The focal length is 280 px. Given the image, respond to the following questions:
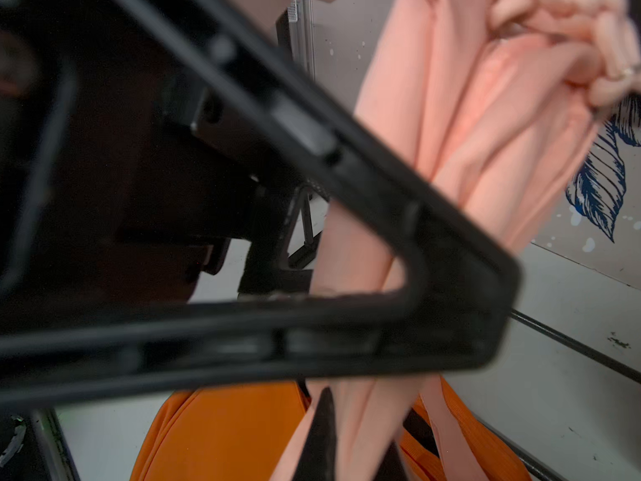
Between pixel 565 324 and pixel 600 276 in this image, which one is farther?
pixel 600 276

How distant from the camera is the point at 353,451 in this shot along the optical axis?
6.2 cm

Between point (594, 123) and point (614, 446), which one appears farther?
point (614, 446)

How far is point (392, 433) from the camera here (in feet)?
0.205

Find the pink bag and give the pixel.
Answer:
(470, 145)

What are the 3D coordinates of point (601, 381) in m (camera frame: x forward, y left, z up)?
(0.343, -0.383, -0.178)

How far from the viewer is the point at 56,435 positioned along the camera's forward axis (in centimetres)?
36.1

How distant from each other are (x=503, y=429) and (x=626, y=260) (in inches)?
16.41

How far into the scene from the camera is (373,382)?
0.061 meters

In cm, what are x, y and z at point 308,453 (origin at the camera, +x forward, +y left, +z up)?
(6.7, 0.2, -4.7)

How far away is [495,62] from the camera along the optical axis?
6.2cm

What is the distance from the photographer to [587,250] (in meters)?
0.502

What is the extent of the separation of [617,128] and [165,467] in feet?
2.365

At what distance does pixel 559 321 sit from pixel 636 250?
218 millimetres

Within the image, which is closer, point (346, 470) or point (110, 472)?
point (346, 470)

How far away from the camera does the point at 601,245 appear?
0.483m

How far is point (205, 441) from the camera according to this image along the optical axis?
264mm

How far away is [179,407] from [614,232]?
2.348 feet
